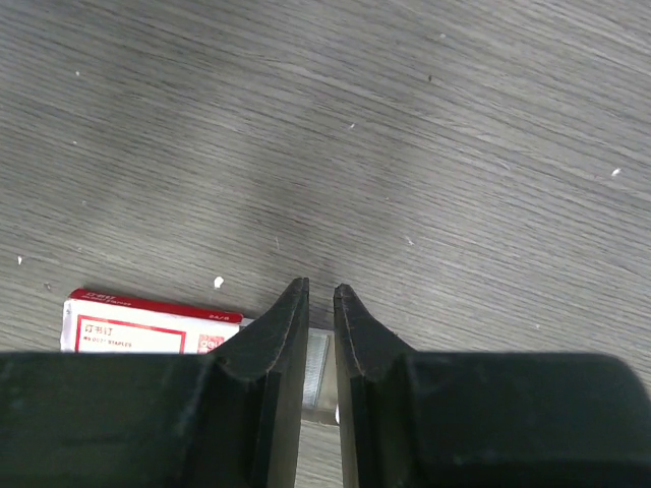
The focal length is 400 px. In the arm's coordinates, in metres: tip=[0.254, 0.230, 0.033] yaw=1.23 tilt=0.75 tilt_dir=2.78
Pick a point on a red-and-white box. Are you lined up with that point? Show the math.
Red-and-white box: pixel (103, 322)
Spot straight below the gripper: (319, 280)
Error right in the picture: about -0.085 m
Error up in the picture: about -0.015 m
Picture right, in the arm's axes = (cos(yaw), sin(yaw)) = (cos(1.23), sin(1.23)) = (0.334, 0.942)
Picture up, in the arm's axes = (-sin(yaw), cos(yaw)) = (-0.942, 0.334)
Move = error right * picture right + error up * picture up = -0.085 * (0.334, 0.942) + (-0.015) * (-0.942, 0.334) = (-0.014, -0.085) m
New position = tip + move = (0.254, 0.230) + (-0.014, -0.085) = (0.240, 0.145) m
Distance to move = sqrt((-0.014)^2 + (-0.085)^2) = 0.086 m
Lined up (within 0.02 m)? 0.086 >= 0.02, so no
